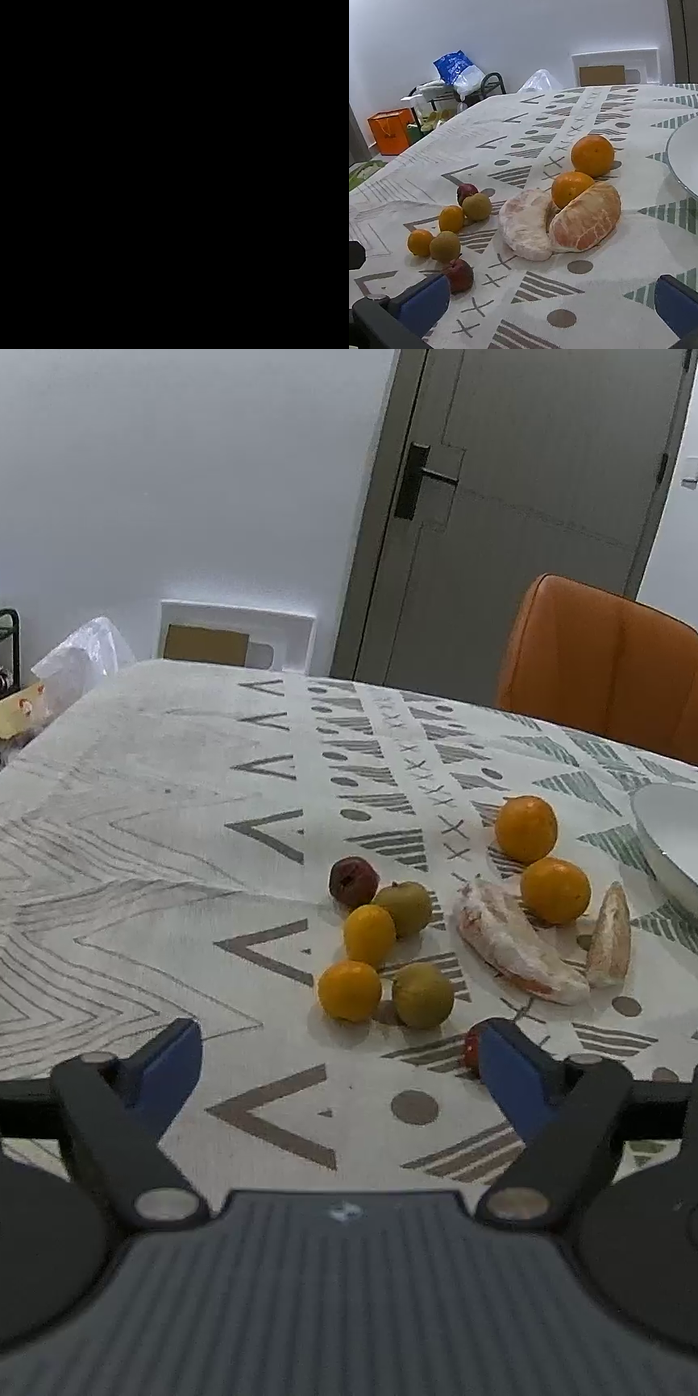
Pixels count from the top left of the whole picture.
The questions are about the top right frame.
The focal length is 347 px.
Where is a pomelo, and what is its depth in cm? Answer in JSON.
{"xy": [586, 220], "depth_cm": 25.6}
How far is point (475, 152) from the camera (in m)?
0.44
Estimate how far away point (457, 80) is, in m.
1.85
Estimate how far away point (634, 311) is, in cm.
20.3
